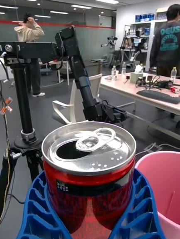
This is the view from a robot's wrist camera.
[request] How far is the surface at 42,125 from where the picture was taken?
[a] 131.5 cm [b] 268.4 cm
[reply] b
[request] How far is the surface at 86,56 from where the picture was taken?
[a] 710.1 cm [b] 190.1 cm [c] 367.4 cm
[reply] a
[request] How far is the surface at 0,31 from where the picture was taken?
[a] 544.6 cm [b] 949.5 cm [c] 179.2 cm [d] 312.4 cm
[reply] a
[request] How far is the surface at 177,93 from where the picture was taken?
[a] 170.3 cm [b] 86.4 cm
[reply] a
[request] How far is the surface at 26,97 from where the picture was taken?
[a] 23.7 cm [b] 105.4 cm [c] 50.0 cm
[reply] c
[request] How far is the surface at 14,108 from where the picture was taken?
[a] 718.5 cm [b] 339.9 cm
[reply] b
